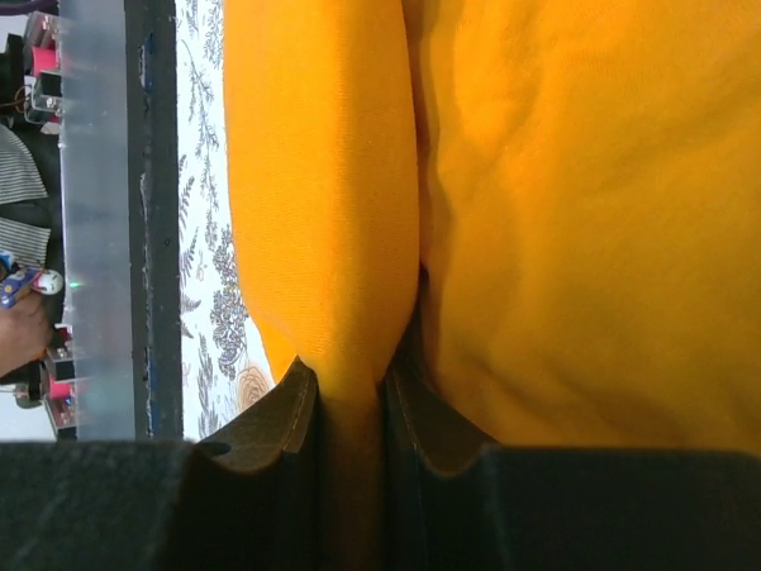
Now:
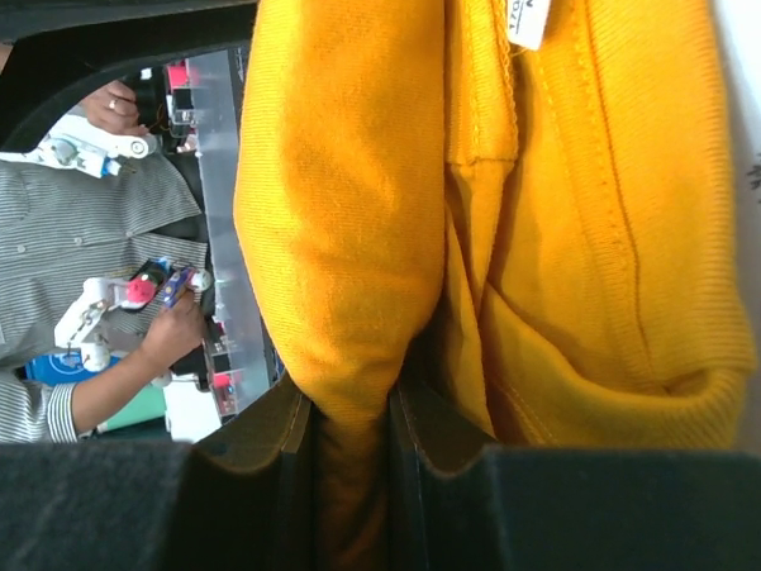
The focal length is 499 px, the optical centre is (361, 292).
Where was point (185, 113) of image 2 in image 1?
[51, 99]
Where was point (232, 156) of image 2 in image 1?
[113, 154]
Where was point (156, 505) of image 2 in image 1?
on the gripper
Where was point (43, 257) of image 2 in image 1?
out of view
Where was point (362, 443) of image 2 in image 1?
moved
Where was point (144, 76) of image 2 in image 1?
out of view
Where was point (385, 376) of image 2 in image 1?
moved
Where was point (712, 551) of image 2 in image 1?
on the gripper
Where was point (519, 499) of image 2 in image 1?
on the gripper
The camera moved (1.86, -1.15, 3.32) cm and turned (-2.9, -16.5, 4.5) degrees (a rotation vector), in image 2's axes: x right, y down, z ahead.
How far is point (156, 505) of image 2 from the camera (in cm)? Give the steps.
Match in image 1: it moves with the camera, so can't triangulate
Depth ≈ 3.5 cm
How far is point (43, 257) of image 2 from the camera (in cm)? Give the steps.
Match in image 1: out of view, so can't triangulate
Depth ≈ 86.8 cm
